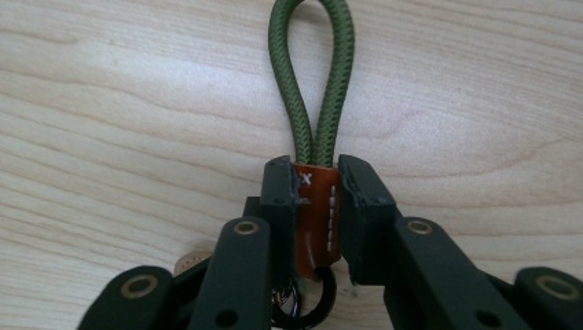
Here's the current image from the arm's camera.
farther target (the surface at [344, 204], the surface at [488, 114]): the surface at [488, 114]
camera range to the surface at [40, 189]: 4.6 inches
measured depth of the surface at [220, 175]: 4.5 inches
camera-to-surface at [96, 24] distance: 4.6 inches
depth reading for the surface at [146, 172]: 4.6 inches
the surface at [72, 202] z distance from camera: 4.6 inches
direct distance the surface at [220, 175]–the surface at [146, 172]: 1.1 inches
